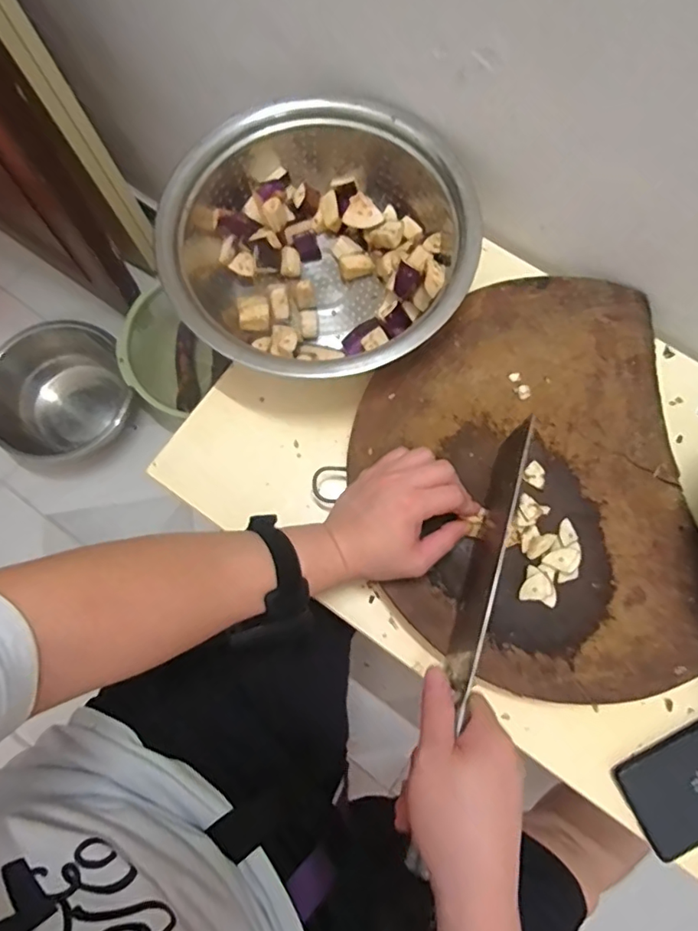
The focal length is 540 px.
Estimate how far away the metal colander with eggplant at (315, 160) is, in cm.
52.0
